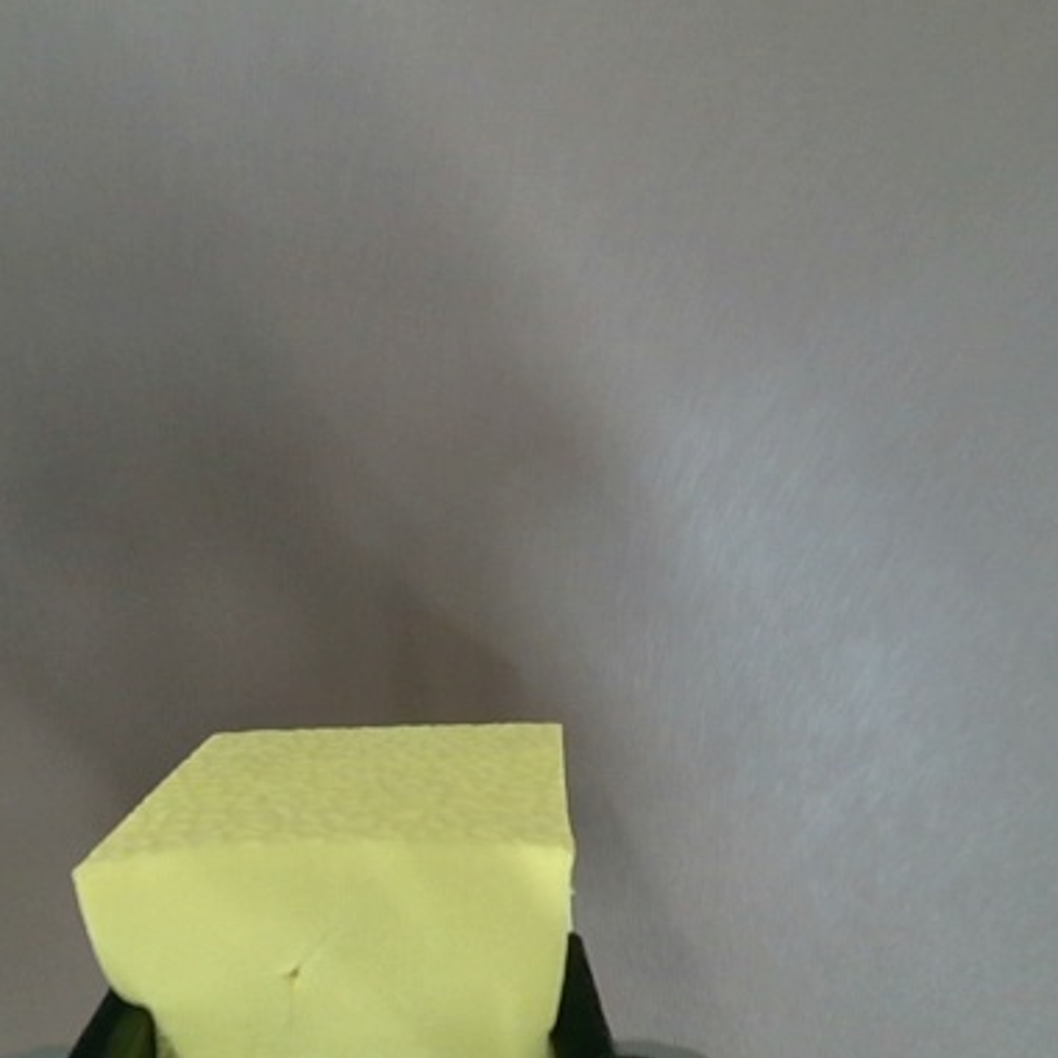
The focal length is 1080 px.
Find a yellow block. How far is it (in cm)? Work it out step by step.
Pixel: (332, 909)
Endpoints: (121, 991), (558, 991)
Size in pixels = 558 − 121 = 437 px
Actual size ≈ 5.3 cm
Distance from the camera = focal length × actual size / size in pixels = 1080 × 5.3 / 437 = 13.1 cm
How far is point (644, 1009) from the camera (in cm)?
21.7
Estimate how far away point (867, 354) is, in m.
0.20
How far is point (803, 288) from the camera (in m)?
0.20
